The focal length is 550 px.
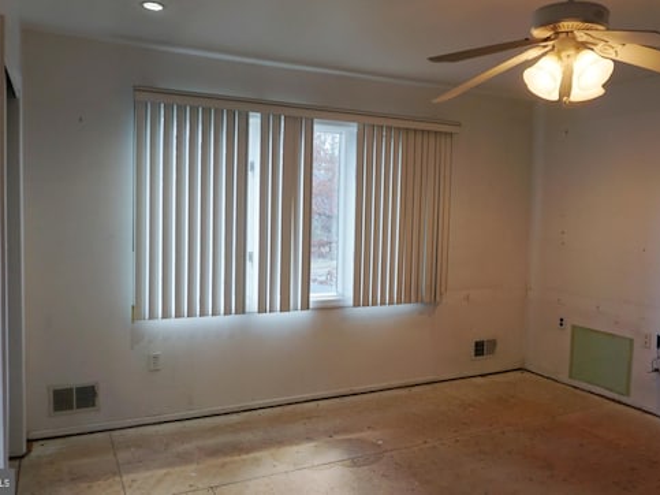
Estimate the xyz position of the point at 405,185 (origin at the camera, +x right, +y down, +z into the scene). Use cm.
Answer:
(59, -49, 428)

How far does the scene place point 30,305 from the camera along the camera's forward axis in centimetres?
345

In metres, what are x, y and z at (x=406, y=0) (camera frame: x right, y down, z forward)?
(0.38, -1.21, 2.67)

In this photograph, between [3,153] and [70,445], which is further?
[70,445]

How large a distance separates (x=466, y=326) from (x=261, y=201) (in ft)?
7.04

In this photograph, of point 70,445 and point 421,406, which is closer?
point 70,445

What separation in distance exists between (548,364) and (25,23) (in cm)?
461

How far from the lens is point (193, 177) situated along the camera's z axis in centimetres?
364

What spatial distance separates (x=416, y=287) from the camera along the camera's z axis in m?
4.40

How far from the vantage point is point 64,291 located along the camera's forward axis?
3517 millimetres

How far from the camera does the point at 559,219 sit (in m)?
4.65

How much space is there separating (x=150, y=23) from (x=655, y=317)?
12.8 feet

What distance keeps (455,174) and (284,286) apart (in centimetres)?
177

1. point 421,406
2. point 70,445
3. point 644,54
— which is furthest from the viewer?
point 421,406

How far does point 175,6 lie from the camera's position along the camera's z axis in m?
2.88

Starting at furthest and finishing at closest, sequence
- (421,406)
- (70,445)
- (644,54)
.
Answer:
(421,406) > (70,445) > (644,54)

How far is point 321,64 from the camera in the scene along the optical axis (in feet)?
12.8

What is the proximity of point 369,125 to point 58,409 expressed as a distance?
2.83m

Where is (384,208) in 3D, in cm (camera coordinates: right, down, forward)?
(43, -30, 423)

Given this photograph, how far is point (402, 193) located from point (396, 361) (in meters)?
1.38

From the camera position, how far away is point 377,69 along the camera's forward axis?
3.97 meters

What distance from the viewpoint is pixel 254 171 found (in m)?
3.87
